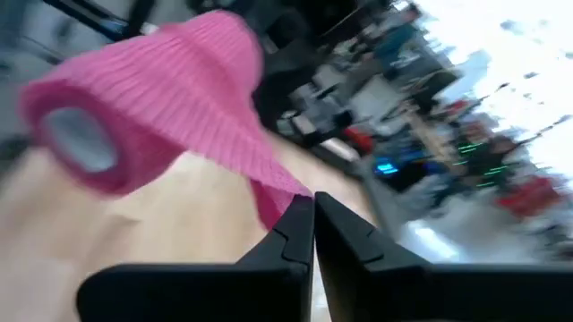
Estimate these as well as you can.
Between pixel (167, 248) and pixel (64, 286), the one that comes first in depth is pixel (64, 286).
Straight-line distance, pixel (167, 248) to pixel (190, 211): 0.071 m.
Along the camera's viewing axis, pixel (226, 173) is 0.541 m out.
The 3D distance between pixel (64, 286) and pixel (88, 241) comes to 0.050 m.
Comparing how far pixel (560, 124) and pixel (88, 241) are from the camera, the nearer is pixel (88, 241).
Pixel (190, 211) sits 0.429 m from the camera.
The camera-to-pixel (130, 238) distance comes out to 0.346 m.
